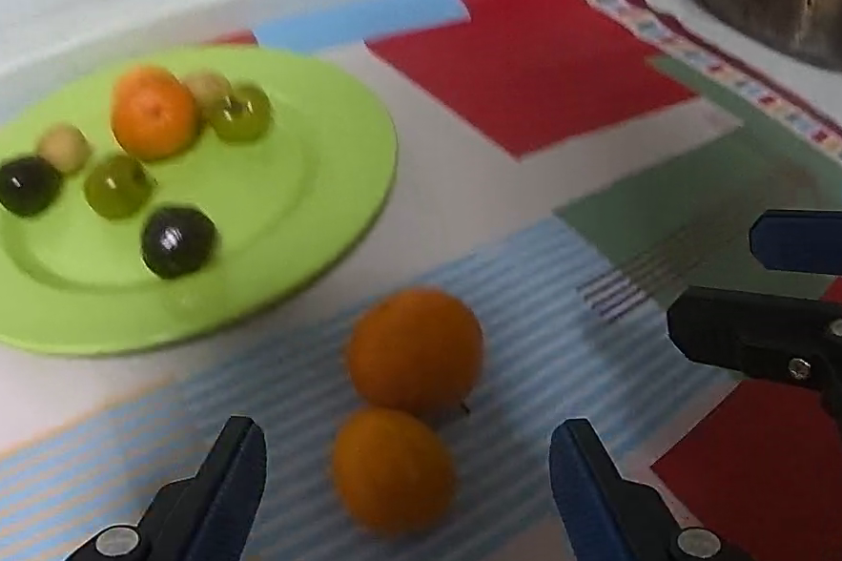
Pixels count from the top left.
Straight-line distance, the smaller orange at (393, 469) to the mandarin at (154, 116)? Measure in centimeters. around 18.8 centimeters
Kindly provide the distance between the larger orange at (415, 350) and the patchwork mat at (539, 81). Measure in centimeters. around 23.3 centimeters
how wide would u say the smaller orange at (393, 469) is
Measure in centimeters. around 3.1 centimeters
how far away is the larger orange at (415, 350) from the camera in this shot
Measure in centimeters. around 15.3 centimeters
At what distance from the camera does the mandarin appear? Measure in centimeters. around 23.5 centimeters
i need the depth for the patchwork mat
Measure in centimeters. around 32.6 centimeters
